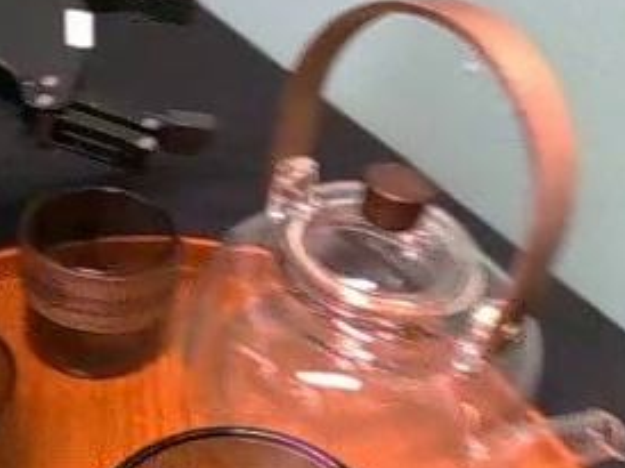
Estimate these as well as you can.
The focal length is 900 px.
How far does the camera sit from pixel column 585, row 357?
About 483 millimetres.
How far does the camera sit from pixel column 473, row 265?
About 347 millimetres.
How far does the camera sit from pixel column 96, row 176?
About 551 millimetres.
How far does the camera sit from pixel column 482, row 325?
About 319 millimetres.
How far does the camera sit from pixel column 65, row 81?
About 361 millimetres.
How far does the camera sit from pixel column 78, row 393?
About 382 millimetres.
